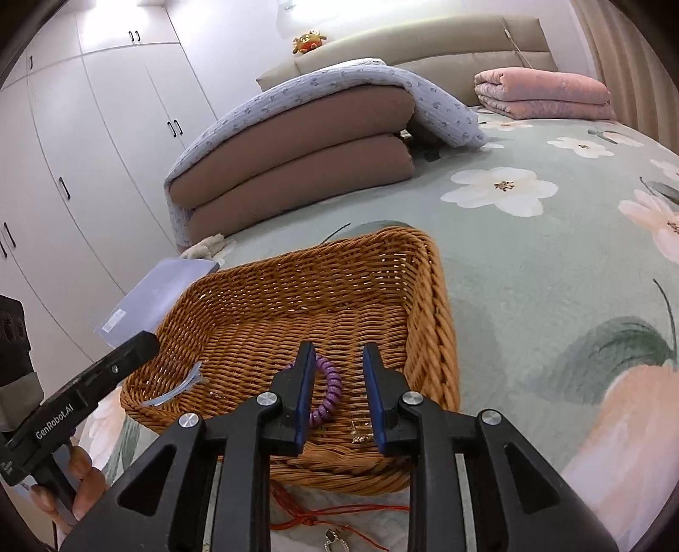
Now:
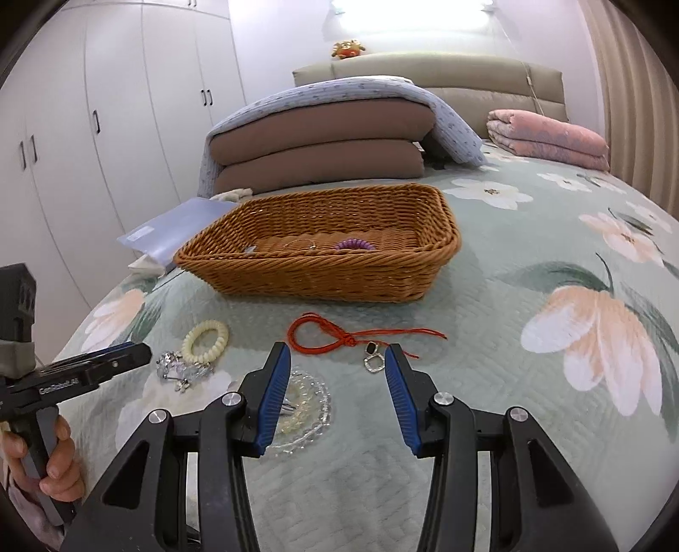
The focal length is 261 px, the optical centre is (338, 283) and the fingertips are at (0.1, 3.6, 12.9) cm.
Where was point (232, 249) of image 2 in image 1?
[187, 352]
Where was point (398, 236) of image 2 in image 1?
[379, 321]
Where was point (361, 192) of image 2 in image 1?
[319, 257]
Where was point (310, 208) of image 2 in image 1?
[260, 286]
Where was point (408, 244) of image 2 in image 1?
[390, 344]
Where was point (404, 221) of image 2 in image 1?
[386, 289]
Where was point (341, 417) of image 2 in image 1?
out of view
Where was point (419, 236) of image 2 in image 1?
[408, 321]
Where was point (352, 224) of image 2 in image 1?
[317, 304]
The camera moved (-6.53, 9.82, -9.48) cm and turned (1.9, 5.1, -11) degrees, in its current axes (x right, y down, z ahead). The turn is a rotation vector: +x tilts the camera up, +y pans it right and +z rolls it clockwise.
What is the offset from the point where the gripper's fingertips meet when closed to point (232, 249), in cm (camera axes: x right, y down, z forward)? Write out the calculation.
Match in image 1: (187, 352)
Lens distortion: too large to triangulate
Estimated depth: about 32.8 cm
Right of the camera: about -14.2 cm
Down from the camera: about -4.6 cm
From the fingertips = (right, down, depth) - fingertips = (-14.2, -4.6, 32.8) - (0.1, 3.6, 12.9) = (-14.3, -8.2, 19.9) cm
Would closing now pinch that exact spot? no
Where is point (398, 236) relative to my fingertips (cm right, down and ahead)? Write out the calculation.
Match in image 1: (379, 321)
Lens distortion: small
Without the rotation = (379, 321) rotated by (-1.9, -5.1, 11) degrees = (347, 334)
Shift in y = 334 - 236 = 98 px
Pixels from centre = 334 - 283 = 51 px
Depth = (focal length * move down - pixels from centre * move ahead) / shift = (261 * 9.82 - 51 * (-9.48)) / 98 = (2563.02 - (-483.48)) / 98 = 3046.5 / 98 = 31.1 cm
Right of the camera: about 7.4 cm
Down from the camera: about -5.7 cm
From the fingertips = (right, down, depth) - fingertips = (7.4, -5.7, 31.1) - (0.1, 3.6, 12.9) = (7.3, -9.3, 18.2) cm
Would closing now pinch that exact spot? no
